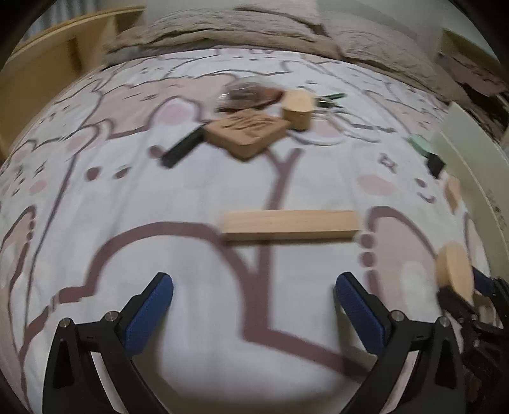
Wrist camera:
Set the gripper width for the long wooden strip: how wide is it?

2.0 cm

I'd like the distance from the camera to the oval wooden block @ 297,104.

20.0 cm

